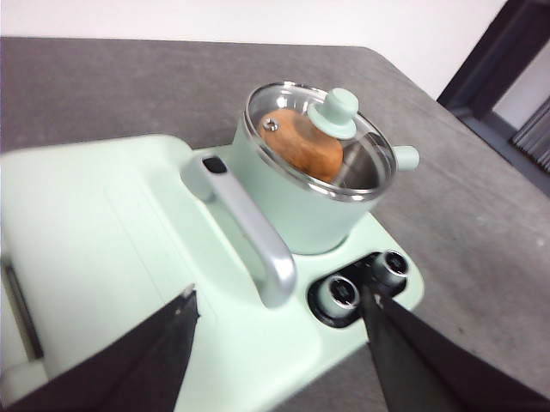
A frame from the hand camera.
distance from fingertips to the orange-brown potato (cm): 26.0
